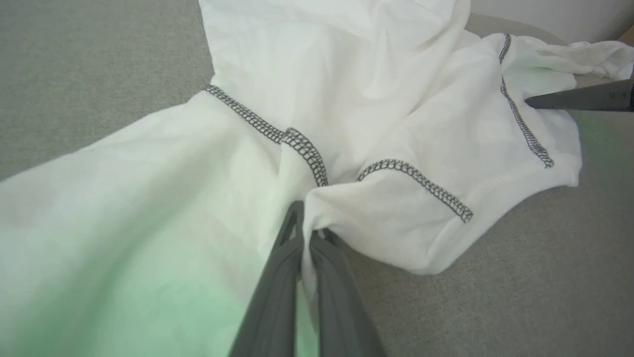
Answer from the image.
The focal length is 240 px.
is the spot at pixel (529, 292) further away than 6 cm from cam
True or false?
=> True
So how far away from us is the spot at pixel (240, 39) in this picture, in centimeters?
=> 17.1 cm
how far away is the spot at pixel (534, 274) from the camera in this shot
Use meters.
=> 0.143 m
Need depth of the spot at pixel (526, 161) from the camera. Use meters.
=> 0.167 m
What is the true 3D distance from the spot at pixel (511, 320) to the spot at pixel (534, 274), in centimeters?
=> 3.5 cm
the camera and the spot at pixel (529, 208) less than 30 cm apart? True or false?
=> True
